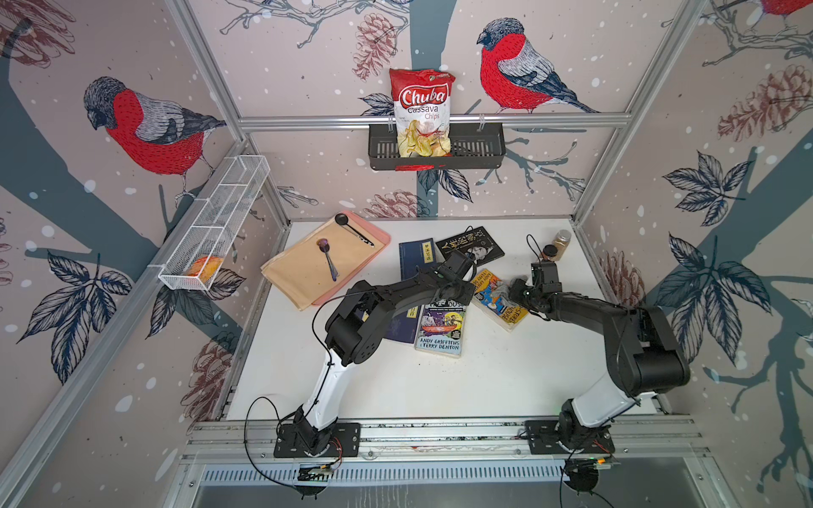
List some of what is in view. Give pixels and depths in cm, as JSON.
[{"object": "tan paper sheet", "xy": [301, 273], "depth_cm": 106.8}, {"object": "tan spice jar", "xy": [561, 240], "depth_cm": 103.2}, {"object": "iridescent purple spoon", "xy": [323, 243], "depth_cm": 114.6}, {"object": "red cassava chips bag", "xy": [424, 111], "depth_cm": 83.0}, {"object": "black spoon", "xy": [341, 219], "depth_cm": 122.0}]
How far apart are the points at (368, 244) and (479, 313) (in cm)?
46.6
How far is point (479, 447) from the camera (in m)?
0.739
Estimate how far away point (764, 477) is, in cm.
62.1
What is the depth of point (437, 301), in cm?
73.9
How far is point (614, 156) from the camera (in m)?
1.019
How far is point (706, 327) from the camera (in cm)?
73.4
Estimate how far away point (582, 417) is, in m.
0.633
